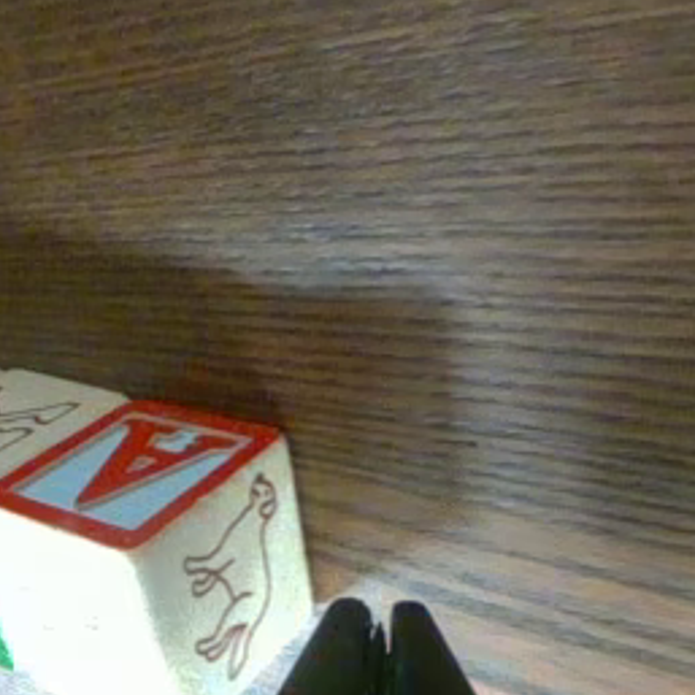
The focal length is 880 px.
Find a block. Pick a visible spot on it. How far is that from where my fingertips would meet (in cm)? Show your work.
Where the fingertips would meet: at (371, 643), depth ≈ 9.5 cm
Block: at (139, 531), depth ≈ 10.0 cm
Ahead = object depth - fingertip depth = 10.0 - 9.5 = 0.5 cm
Right of the fingertips ≈ -2.7 cm
Down from the fingertips ≈ -1.1 cm
Distance = sqrt(ahead^2 + right^2 + down^2) = sqrt(0.5^2 + (-2.7)^2 + (-1.1)^2) = 3.0 cm
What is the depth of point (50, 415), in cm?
13.0
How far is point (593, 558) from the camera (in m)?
0.101
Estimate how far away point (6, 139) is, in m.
0.129
